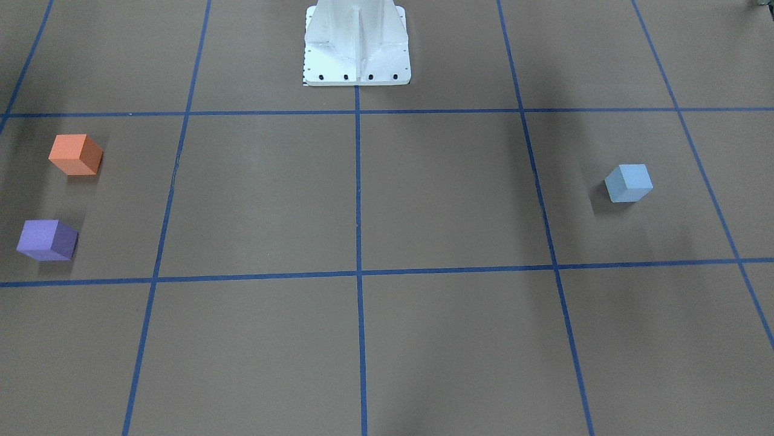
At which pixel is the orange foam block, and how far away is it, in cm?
(73, 154), 84.2 cm
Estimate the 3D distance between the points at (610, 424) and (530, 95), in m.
0.740
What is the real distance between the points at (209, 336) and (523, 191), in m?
0.709
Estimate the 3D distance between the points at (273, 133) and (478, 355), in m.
0.653
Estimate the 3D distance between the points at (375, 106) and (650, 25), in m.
0.834
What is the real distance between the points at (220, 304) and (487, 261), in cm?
53.1
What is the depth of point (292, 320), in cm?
78.8
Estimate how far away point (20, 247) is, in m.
0.769
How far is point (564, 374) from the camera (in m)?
0.768
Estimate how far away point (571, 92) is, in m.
1.058
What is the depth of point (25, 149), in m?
0.909
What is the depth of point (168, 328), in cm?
77.6
